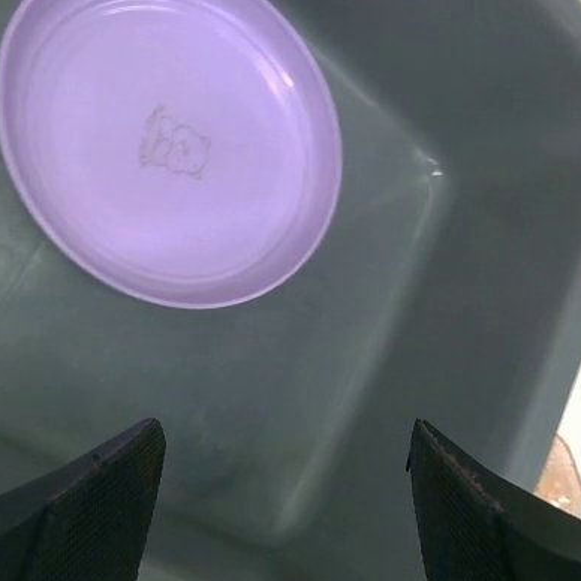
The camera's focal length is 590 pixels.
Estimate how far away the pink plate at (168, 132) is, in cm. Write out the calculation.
Real span ≈ 18.5 cm
Edges: (3, 153), (340, 153)
Apparent span = 340 - 3 = 337 px
Distance from the camera = focal length * real span / apparent span = 590 * 18.5 / 337 = 32.4 cm
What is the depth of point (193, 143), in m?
0.329
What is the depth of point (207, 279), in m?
0.333
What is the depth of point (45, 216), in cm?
29.0
